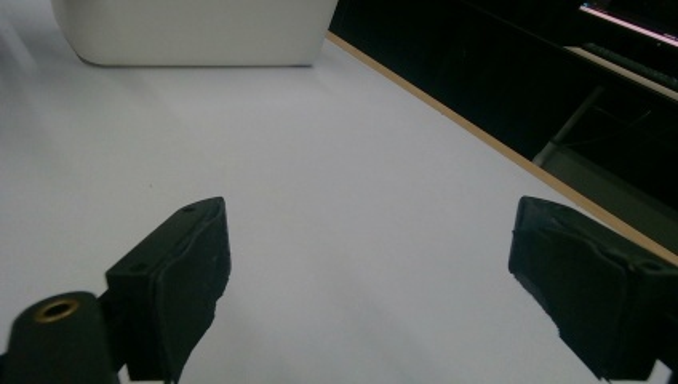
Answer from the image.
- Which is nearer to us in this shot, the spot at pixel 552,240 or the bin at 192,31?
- The spot at pixel 552,240
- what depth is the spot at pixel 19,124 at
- Approximately 221 millimetres
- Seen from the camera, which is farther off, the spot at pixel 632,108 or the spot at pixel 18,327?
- The spot at pixel 632,108
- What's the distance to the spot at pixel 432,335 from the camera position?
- Approximately 200 millimetres
